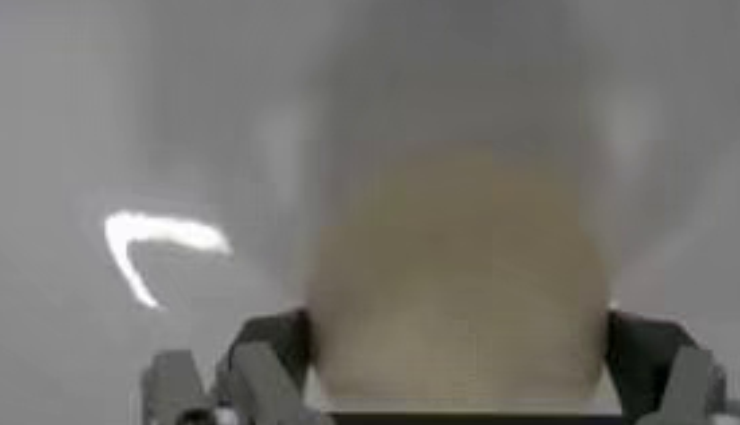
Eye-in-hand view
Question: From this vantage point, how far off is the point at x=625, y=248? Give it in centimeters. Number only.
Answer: 25.0

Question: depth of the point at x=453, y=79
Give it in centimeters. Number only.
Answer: 23.9

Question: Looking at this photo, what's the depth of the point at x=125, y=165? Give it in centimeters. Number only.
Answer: 24.1

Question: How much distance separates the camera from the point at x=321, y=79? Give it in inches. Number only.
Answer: 9.4

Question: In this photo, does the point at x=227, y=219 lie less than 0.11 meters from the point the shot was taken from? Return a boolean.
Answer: False

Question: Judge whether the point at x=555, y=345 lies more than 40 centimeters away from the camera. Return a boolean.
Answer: False

